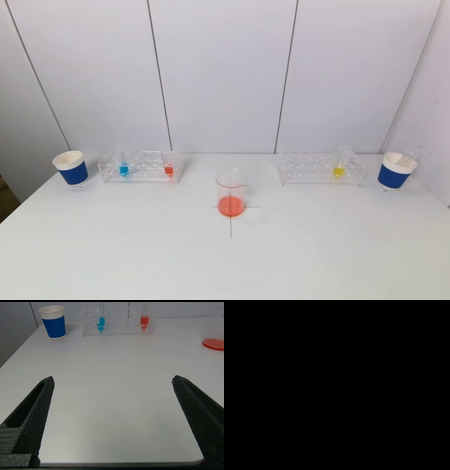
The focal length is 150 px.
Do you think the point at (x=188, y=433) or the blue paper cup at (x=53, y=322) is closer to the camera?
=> point at (x=188, y=433)
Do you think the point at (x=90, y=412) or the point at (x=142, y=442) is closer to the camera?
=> point at (x=142, y=442)
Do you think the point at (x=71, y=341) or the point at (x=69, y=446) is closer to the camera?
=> point at (x=69, y=446)
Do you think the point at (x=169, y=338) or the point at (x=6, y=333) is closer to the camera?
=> point at (x=169, y=338)
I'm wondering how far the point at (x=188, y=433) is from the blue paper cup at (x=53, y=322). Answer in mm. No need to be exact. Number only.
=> 466
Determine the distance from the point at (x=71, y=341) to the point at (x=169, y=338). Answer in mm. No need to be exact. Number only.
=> 329
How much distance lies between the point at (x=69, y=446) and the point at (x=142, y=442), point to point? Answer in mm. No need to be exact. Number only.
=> 112
